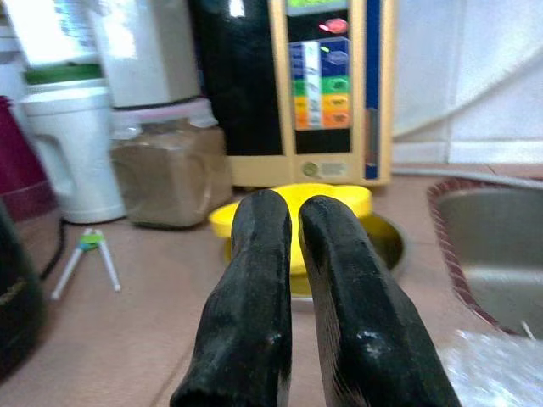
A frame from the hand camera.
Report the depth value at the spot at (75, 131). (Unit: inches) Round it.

16 inches.

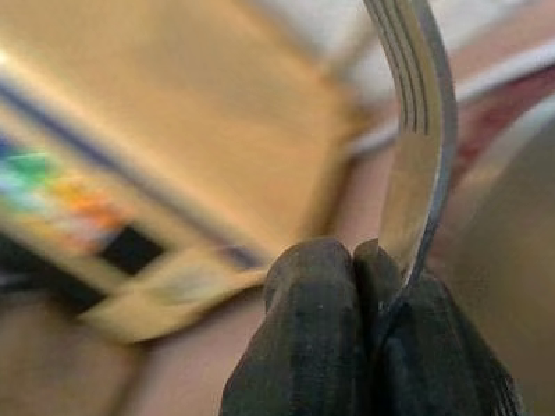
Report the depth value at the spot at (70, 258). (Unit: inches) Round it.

13 inches.

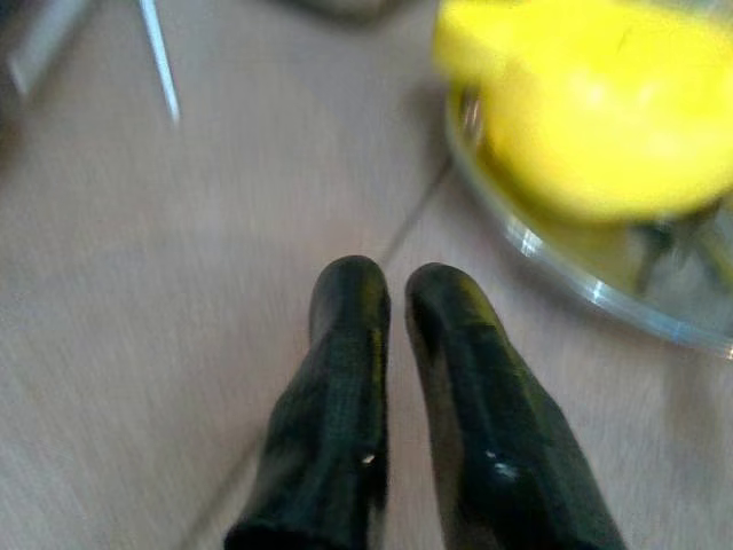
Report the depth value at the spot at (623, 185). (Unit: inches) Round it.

6 inches.

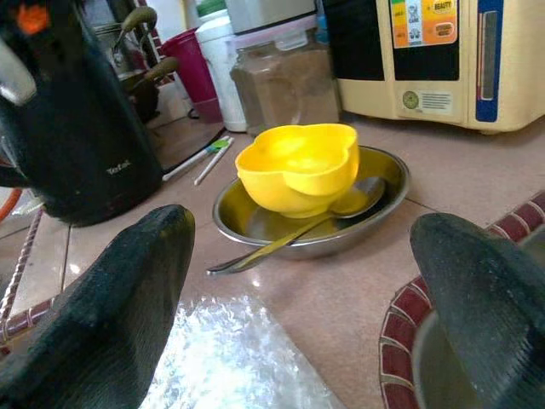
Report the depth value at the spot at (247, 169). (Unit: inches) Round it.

11 inches.

